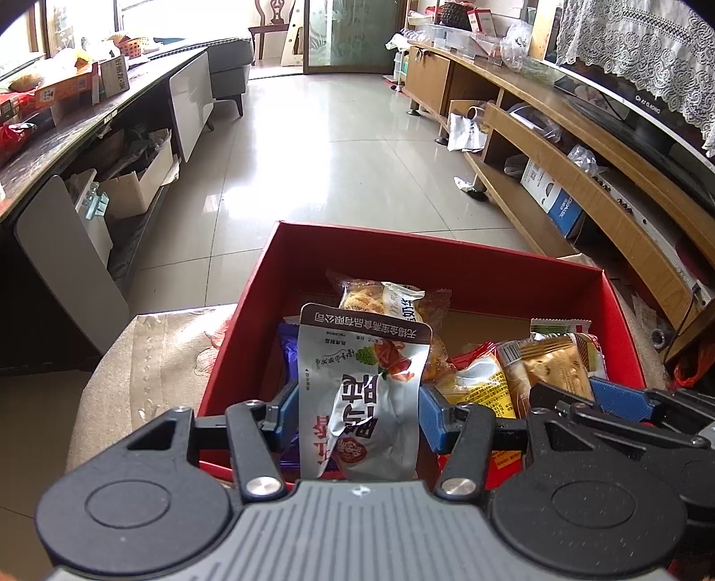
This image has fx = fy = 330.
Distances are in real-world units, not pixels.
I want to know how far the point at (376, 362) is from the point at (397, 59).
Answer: 2.258 m.
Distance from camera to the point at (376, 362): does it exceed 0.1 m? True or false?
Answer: True.
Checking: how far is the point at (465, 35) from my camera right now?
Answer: 0.759 m.
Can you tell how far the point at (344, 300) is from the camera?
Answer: 0.207 m.
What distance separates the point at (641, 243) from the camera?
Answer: 0.363 m.
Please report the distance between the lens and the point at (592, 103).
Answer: 0.664 m.
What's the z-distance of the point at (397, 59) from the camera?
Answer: 1.685 m.
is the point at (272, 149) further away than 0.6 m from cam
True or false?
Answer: True.
